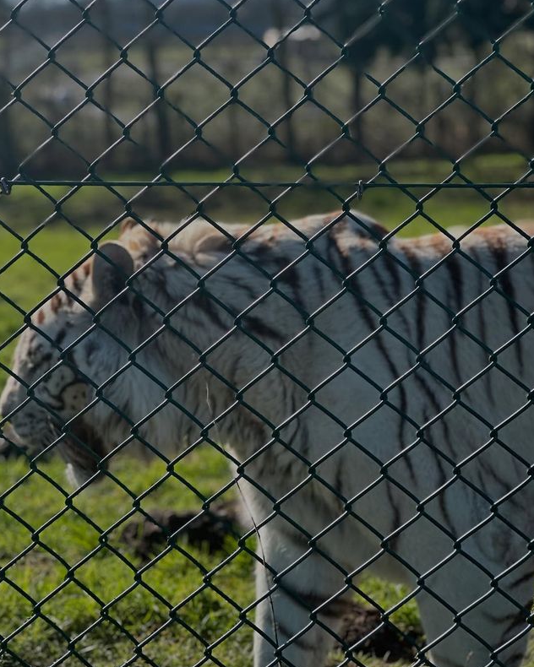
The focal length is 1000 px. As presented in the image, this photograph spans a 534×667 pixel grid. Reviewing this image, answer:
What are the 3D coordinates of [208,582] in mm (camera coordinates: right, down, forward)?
(-139, 589, 2376)

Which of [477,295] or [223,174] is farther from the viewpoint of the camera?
[223,174]

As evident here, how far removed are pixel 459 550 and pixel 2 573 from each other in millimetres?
1108

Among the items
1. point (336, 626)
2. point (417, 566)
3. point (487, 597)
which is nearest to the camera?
point (487, 597)

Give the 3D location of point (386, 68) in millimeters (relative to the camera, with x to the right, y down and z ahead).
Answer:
(2160, -4786, 18160)

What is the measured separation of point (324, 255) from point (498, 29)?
14030mm

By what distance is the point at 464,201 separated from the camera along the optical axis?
14.8 metres

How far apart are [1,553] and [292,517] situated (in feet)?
6.32

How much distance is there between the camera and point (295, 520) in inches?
126

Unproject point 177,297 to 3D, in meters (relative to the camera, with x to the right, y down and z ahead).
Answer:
(-0.27, -0.11, 3.09)

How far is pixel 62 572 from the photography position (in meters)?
4.38

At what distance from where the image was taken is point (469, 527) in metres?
2.90

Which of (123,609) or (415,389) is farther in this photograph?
(123,609)

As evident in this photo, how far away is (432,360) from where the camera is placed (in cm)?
302

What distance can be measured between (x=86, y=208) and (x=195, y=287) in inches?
483

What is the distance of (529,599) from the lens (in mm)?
2984

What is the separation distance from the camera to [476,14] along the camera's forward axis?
1602 cm

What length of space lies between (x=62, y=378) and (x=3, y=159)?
14.2 m

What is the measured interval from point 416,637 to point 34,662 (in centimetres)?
143

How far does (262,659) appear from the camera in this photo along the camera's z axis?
334cm

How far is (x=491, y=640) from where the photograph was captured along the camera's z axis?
115 inches

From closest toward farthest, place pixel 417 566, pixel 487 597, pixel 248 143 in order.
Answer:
pixel 487 597, pixel 417 566, pixel 248 143
